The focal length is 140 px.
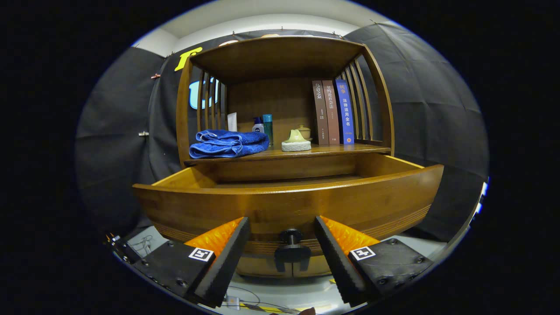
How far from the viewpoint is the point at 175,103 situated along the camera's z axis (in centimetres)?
85.9

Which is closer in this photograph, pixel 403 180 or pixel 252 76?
pixel 403 180

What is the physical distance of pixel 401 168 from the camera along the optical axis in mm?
223

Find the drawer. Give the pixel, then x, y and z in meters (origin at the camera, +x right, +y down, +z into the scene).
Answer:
(288, 205), at (0.006, 0.052, 0.148)

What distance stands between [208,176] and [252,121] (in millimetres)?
373

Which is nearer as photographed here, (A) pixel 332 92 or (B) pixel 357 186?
(B) pixel 357 186

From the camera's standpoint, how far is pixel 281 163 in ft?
1.392

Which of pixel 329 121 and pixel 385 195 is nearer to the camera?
pixel 385 195

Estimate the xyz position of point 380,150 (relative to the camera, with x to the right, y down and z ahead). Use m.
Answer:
(0.236, -0.035, 0.288)

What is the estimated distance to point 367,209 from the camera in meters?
0.151

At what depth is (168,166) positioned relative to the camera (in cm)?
99.0

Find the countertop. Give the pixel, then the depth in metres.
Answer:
[332, 150], 0.309 metres

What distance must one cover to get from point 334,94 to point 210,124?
47.8 cm

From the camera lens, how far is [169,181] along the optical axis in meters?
0.231

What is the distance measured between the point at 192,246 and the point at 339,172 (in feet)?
1.433

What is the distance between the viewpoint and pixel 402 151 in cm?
64.9

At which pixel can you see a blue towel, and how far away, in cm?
(228, 143), 33.4 cm

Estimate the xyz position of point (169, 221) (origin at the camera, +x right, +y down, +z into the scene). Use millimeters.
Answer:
(-185, 109, 161)

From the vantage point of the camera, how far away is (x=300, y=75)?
0.539 meters

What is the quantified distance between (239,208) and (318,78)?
69.8 centimetres
